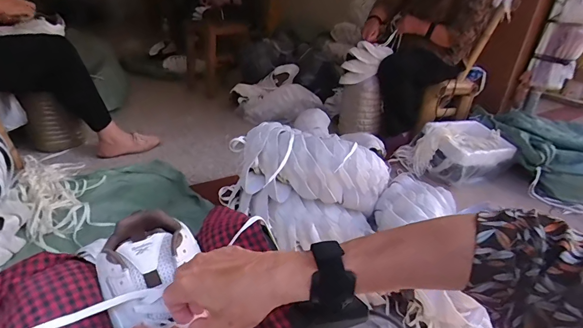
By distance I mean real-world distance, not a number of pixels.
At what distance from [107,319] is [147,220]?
11.9 centimetres

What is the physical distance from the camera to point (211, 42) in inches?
80.60

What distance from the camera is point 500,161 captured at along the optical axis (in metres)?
1.504

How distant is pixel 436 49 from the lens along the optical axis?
5.044 ft

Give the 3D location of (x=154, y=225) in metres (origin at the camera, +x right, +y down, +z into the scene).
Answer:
(-0.173, 0.077, 0.447)

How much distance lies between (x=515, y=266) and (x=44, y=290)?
1.397 feet

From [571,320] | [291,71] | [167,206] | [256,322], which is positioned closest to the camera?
[571,320]

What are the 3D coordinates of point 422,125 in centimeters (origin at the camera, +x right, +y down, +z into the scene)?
(60.0, -17.8, 162.9)

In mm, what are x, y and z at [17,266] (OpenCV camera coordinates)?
(-286, 107, 371)

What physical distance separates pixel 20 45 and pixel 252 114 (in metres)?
0.935

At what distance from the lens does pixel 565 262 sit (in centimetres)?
25.5

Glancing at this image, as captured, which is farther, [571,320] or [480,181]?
[480,181]

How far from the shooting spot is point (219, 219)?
48.9 centimetres

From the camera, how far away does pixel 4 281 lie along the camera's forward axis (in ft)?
1.185

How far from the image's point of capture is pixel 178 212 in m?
1.035

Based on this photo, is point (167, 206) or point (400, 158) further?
point (400, 158)

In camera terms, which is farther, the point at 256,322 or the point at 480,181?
the point at 480,181

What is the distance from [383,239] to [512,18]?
173.2 cm

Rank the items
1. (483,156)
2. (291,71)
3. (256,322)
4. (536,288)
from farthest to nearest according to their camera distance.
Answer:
(291,71), (483,156), (256,322), (536,288)

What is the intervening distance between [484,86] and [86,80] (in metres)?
1.822

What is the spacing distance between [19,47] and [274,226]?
1.051 m

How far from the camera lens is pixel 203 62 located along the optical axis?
2125 mm

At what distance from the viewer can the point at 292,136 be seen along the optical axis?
87.4cm
